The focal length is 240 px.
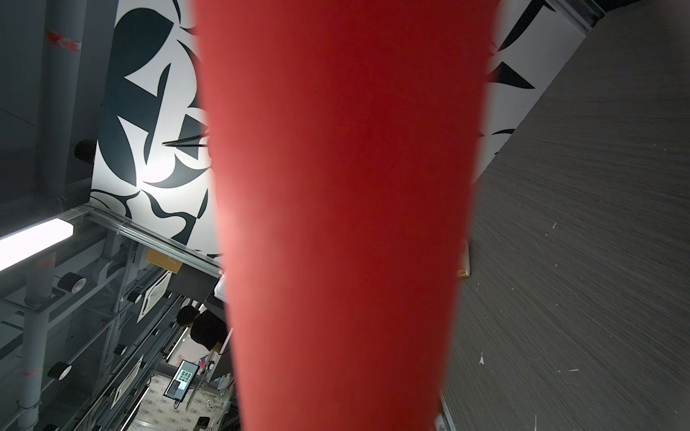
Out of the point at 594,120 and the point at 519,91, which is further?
the point at 519,91

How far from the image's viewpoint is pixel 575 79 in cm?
48.9

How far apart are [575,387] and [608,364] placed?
1.80 inches

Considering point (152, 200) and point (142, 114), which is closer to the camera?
point (142, 114)

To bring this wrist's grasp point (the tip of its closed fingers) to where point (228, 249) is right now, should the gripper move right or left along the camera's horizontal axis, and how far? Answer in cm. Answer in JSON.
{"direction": "left", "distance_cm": 2.8}

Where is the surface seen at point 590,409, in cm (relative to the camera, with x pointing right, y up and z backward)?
(30.4, -21.0, -28.3)

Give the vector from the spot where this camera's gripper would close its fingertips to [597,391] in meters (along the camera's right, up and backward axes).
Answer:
(0.313, -0.140, -0.190)

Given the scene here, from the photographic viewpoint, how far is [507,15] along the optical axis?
1.775ft

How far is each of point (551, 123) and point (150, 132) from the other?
942 mm

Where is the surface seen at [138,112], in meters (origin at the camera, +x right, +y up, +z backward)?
(-0.497, 0.251, -0.618)

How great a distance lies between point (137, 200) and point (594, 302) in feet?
3.319

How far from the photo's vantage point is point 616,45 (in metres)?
0.441

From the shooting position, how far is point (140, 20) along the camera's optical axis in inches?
21.49

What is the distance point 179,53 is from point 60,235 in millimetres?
510

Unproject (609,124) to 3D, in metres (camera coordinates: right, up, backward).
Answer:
(0.454, 0.143, -0.395)

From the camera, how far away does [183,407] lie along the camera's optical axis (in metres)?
0.084

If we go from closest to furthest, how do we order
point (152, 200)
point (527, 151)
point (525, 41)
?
point (527, 151), point (525, 41), point (152, 200)

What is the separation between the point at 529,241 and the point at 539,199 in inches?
3.19

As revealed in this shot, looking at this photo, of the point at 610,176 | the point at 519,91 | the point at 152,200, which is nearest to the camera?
the point at 610,176

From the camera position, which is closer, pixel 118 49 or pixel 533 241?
pixel 533 241

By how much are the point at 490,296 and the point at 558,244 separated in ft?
0.450

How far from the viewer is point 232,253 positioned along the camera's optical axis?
6.3cm

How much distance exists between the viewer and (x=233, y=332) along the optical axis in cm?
6.8

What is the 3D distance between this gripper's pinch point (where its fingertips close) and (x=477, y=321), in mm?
479

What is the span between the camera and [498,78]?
23.26 inches

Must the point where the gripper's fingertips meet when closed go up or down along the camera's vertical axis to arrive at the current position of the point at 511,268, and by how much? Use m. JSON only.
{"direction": "down", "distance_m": 0.037}

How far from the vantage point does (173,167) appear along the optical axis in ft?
2.203
